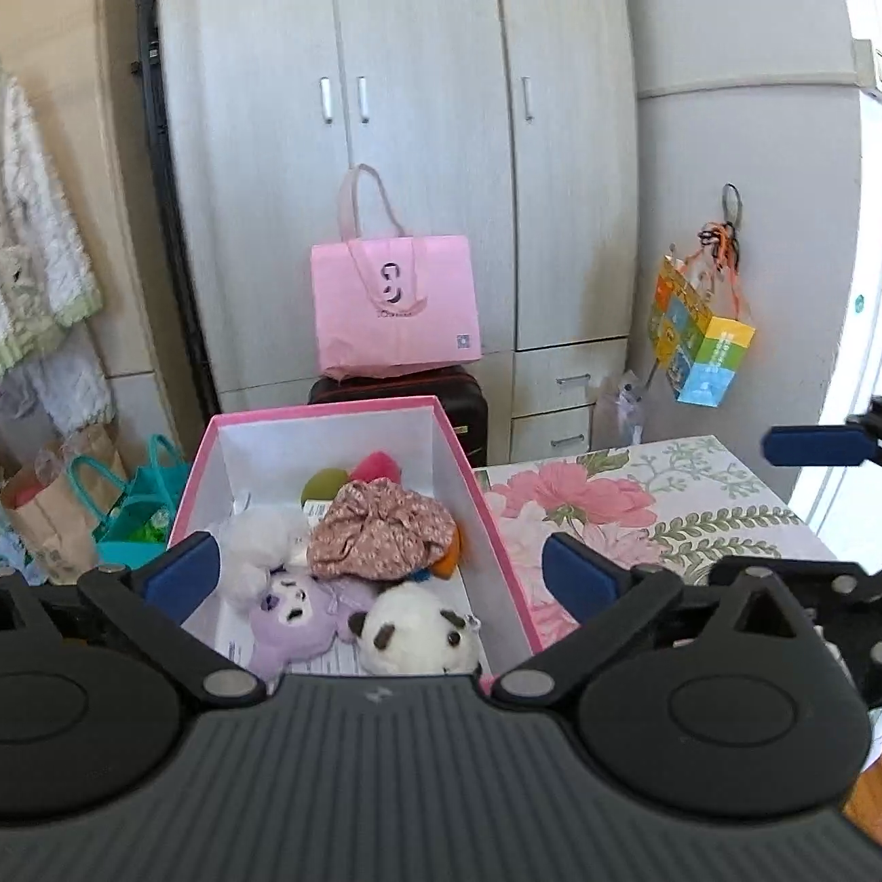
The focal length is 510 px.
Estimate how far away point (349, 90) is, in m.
0.861
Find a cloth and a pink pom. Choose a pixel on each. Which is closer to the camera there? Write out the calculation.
Cloth: at (378, 531), depth ~ 36.1 cm
Pink pom: at (378, 463), depth ~ 46.1 cm
Comparison: 36.1 < 46.1
Answer: cloth
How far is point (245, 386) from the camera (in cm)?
112.8
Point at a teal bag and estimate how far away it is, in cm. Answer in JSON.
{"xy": [141, 513], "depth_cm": 103.6}
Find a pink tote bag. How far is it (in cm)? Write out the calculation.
Location: (394, 304)
Edges: (312, 276), (470, 261)
Apparent span = sqrt((470 - 312)**2 + (276 - 261)**2) = 159 px
Physical span ~ 31.6 cm
Distance = focal length * physical span / apparent span = 510 * 31.6 / 159 = 101.4 cm
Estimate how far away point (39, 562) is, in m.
0.952
